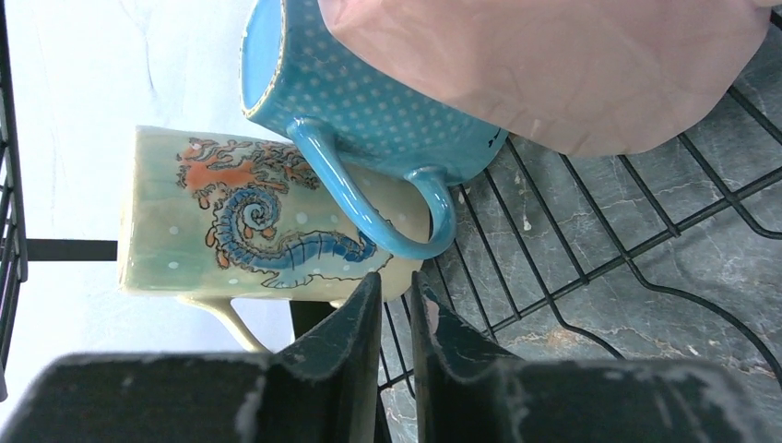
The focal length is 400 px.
[request] Reading the image line by line, starting at the top like a page of text, which of the light blue cup at 354,119 or the coral-patterned cup at 237,230 comes later?
[reply] the coral-patterned cup
[request] In a NumPy image array indexed as img[row, col] with row 0 at the top, is the row index of the light blue cup at 354,119 larger than that of the coral-patterned cup at 237,230?
[reply] no
